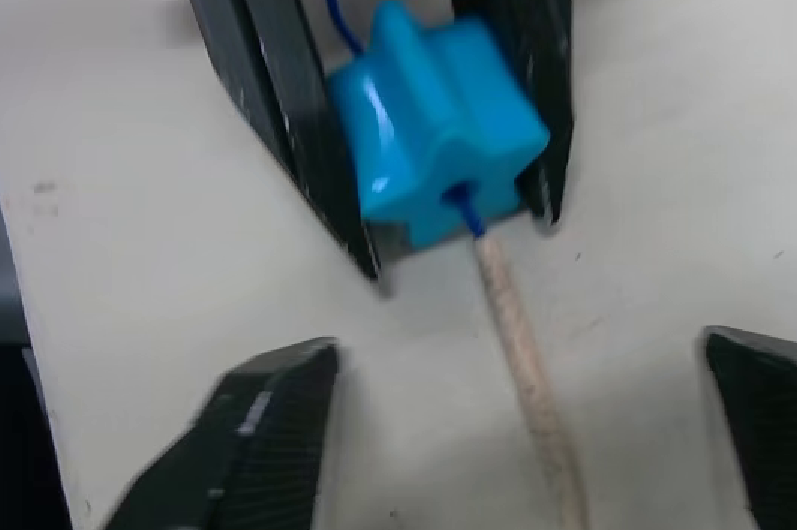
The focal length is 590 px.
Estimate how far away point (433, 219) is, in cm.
10.3
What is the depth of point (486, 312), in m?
0.109
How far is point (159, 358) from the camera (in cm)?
10.4
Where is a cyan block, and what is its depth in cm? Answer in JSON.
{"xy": [438, 117], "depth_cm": 8.8}
